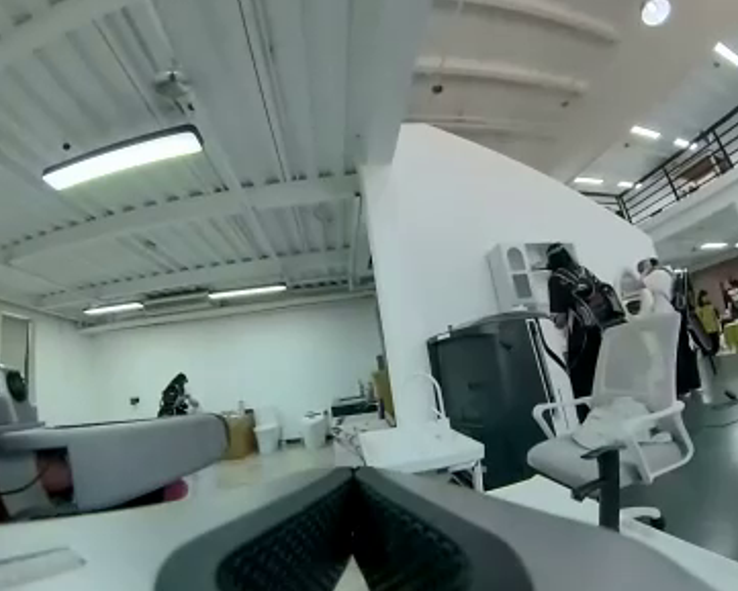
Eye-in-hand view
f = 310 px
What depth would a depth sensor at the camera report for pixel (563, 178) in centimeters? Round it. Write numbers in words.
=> six hundred fifty-four centimetres
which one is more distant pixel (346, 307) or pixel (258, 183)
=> pixel (346, 307)
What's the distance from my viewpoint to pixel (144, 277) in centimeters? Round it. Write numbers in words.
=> three hundred eighty-one centimetres
